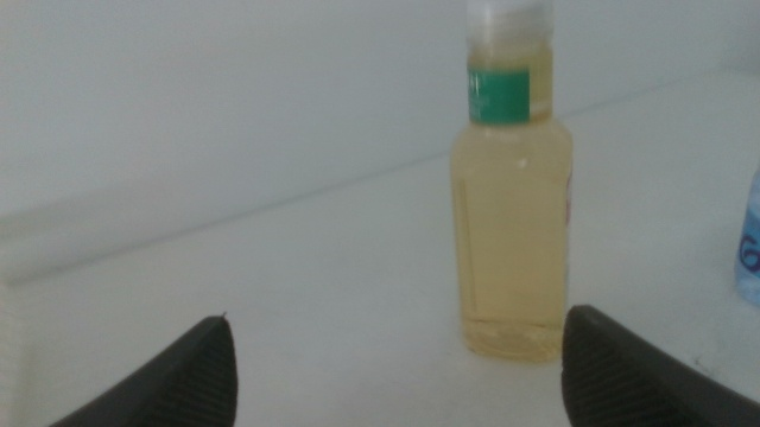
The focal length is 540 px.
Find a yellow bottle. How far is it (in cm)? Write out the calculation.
Position in the image: (513, 146)
Edge pixels: (451, 180), (569, 180)
Size in pixels = 569 − 451 = 118 px
Actual size ≈ 6.2 cm
Distance = focal length × actual size ÷ size in pixels = 540 × 6.2 ÷ 118 = 28.4 cm
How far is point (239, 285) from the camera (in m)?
0.441
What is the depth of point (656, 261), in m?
0.393
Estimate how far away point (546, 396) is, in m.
0.303
